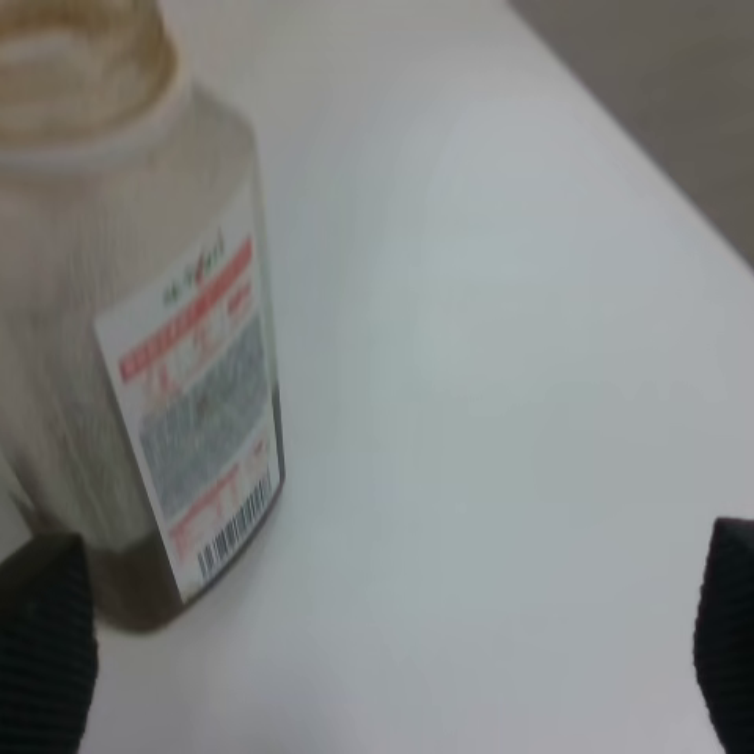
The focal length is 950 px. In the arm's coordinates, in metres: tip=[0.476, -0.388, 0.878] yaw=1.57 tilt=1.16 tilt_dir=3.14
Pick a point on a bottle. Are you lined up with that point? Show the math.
Bottle: pixel (76, 236)
Going straight down, the gripper lands: below the picture
Error right in the picture ≈ -0.046 m
Error up in the picture ≈ 0.050 m
Picture right, in the arm's axes = (cos(yaw), sin(yaw)) = (cos(1.57), sin(1.57)) = (0.001, 1.000)
Picture up, in the arm's axes = (-sin(yaw), cos(yaw)) = (-1.000, 0.001)
Move = error right · picture right + error up · picture up = -0.046 · (0.001, 1.000) + 0.050 · (-1.000, 0.001) = (-0.050, -0.046) m
Goal = tip + move = (0.476, -0.388) + (-0.050, -0.046) = (0.426, -0.434) m
Length of the move = √((-0.050)² + (-0.046)²) = 0.068 m
Lined up (within 0.02 m)? 0.068 ≥ 0.02, so no
